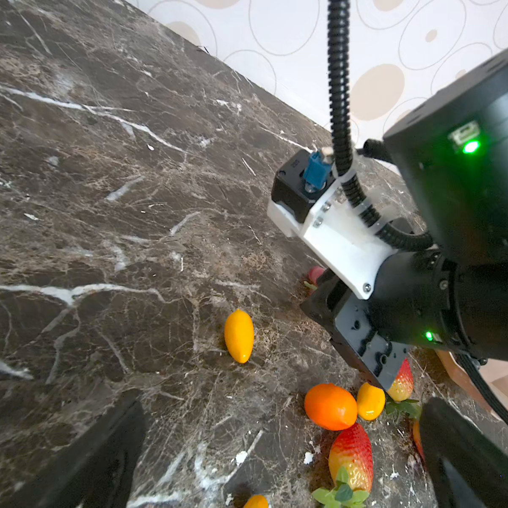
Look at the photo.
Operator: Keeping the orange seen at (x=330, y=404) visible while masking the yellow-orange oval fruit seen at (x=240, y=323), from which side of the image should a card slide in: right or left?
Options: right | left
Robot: left
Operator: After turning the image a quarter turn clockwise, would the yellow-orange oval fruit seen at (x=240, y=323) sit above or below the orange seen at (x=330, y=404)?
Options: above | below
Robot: above
